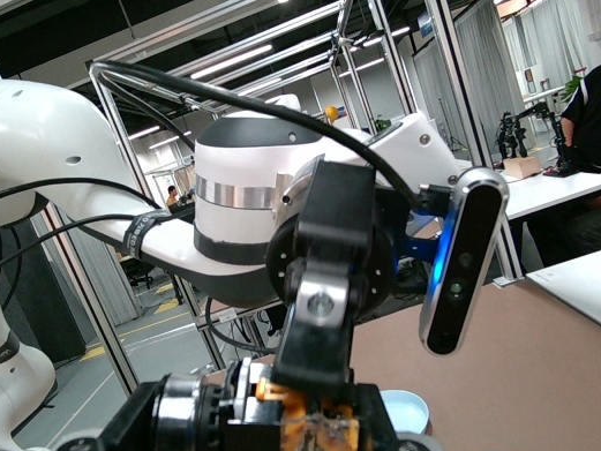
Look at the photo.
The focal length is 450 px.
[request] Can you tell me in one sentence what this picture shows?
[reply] A white robot arm with black cables and a camera-like device stands over a brown tabletop with a pale dish, inside a metal frame in a large indoor workspace.
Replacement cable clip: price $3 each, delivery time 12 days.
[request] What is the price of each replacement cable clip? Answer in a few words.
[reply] $3 each
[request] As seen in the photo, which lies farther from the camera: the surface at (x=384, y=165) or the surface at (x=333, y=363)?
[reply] The surface at (x=384, y=165).
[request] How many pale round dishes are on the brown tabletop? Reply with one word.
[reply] One
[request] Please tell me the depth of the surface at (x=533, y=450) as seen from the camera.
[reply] 25.7 in.
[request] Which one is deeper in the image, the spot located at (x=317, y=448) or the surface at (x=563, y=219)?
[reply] The surface at (x=563, y=219).
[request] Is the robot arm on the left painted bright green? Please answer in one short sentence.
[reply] No, the arm is mostly white with dark grey bands.
